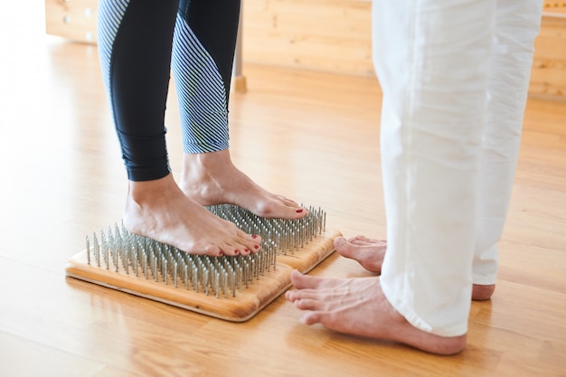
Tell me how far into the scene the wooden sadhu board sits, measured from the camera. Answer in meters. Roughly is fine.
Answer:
Roughly 1.7m.
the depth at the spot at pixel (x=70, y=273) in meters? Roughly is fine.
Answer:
Roughly 1.8m.
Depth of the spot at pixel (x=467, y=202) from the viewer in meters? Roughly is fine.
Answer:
Roughly 1.5m.
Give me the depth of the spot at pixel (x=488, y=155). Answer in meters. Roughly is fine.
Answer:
Roughly 1.7m.
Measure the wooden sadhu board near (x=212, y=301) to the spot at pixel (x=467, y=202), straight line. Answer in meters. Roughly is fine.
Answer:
Roughly 0.4m.
